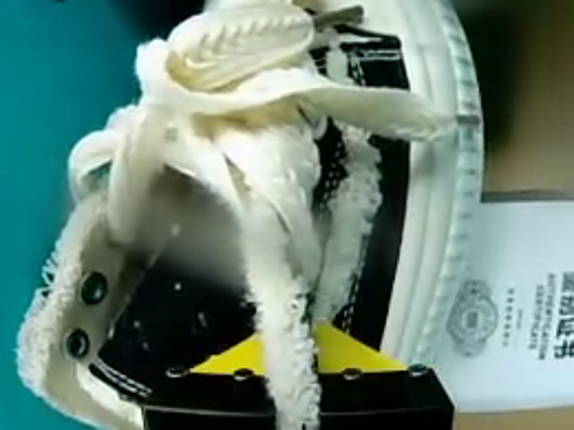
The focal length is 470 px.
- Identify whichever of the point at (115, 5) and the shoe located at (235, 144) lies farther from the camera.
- The point at (115, 5).
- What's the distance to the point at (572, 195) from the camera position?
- Approximately 18.7 cm.
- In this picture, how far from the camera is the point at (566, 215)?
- Approximately 19.0 cm.
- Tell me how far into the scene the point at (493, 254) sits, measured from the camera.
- Approximately 20.4 cm.
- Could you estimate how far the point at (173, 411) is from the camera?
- Approximately 8.0 cm.
